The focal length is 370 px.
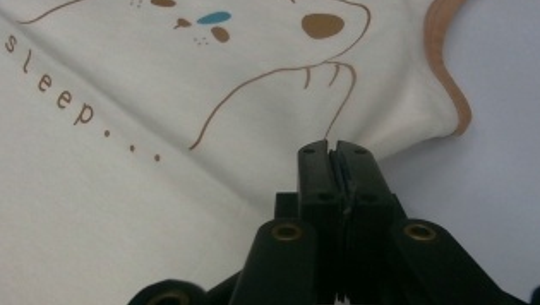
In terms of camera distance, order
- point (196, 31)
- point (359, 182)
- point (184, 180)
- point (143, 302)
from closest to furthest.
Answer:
1. point (143, 302)
2. point (359, 182)
3. point (184, 180)
4. point (196, 31)

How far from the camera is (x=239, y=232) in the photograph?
4.51 inches

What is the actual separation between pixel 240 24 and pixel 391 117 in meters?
0.09

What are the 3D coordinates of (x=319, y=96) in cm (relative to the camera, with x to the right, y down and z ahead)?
(2.2, -2.5, 16.3)

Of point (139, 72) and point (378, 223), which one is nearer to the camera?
point (378, 223)

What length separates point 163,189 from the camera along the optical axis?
0.420 feet

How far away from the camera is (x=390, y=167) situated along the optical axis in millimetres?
138

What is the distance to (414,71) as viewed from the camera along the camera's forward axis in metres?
0.17

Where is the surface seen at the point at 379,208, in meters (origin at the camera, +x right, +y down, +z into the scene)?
(0.022, 0.011, 0.074)

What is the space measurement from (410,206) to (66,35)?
175mm

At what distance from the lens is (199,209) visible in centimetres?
12.1

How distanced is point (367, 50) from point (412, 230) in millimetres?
124

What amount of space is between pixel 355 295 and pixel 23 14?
0.21 meters

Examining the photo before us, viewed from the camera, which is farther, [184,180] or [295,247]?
[184,180]

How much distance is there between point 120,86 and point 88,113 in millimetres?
18

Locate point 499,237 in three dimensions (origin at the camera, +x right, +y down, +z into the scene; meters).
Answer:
(0.084, 0.031, 0.130)

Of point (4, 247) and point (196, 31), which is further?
point (196, 31)

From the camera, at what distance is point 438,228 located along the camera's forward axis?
0.07 metres

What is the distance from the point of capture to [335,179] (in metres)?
0.09

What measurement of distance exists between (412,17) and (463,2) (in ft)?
0.11

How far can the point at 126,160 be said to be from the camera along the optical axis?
139 millimetres

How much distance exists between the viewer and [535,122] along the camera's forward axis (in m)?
0.15

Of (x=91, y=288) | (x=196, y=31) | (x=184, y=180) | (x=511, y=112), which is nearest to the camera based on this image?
(x=91, y=288)
